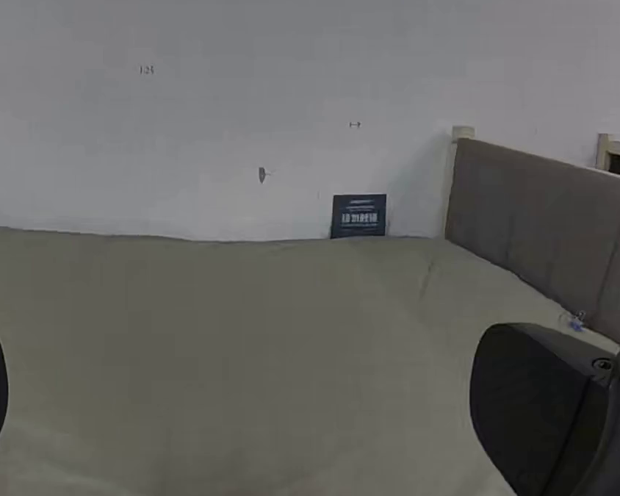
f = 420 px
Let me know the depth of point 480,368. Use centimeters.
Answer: About 10 centimeters.
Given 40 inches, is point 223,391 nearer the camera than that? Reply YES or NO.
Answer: YES.
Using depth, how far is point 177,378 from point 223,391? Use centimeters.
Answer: 7 centimeters or so.
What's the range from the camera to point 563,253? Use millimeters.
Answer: 806 millimeters, roughly.
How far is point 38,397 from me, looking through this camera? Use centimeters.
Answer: About 49 centimeters.
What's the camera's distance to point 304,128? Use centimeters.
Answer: Roughly 116 centimeters from the viewpoint.
